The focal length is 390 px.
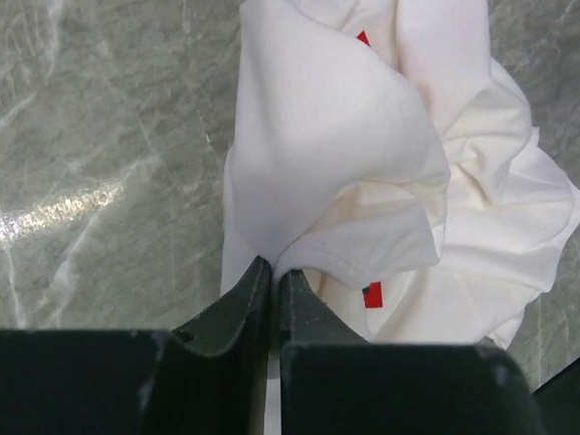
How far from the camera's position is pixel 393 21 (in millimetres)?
276

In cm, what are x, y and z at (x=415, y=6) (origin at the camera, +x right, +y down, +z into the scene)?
(8.6, -14.5, 26.7)

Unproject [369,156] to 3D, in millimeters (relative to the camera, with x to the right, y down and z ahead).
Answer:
(30, -23, 148)

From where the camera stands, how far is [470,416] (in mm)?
30

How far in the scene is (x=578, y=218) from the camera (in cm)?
34.7

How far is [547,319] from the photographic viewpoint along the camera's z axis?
0.357 metres

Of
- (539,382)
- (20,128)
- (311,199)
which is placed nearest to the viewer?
(311,199)

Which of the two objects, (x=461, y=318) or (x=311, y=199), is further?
(x=461, y=318)

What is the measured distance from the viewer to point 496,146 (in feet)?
0.885

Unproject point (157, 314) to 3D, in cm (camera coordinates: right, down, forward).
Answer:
(-8.5, 6.3, 25.3)

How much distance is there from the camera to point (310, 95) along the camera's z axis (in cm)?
14.0

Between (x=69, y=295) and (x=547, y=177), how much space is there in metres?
0.372

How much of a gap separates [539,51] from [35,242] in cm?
43.2

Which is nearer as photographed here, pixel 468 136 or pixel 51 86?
pixel 51 86

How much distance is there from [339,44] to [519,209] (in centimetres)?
24.6

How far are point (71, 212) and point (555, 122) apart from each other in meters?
0.408

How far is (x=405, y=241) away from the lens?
0.580 ft

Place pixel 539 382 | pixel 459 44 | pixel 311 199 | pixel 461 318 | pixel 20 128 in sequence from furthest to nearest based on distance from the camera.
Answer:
pixel 539 382 → pixel 461 318 → pixel 459 44 → pixel 20 128 → pixel 311 199

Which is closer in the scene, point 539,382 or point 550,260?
point 550,260

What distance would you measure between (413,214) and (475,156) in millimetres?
134

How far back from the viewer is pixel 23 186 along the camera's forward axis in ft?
0.755

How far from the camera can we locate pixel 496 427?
0.095ft

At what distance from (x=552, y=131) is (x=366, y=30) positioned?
0.216 metres
